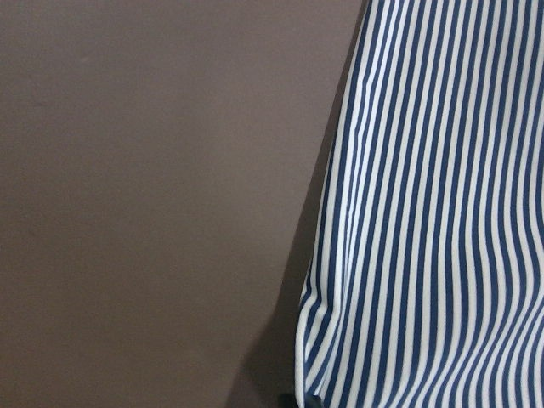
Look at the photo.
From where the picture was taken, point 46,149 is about 20.1 cm away.
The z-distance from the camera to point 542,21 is 21.6 cm.
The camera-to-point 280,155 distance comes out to 20.4 cm.
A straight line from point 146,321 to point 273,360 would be 6.4 cm long.
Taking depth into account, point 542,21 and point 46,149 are 27.4 cm apart.
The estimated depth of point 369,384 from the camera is 18.2 cm.
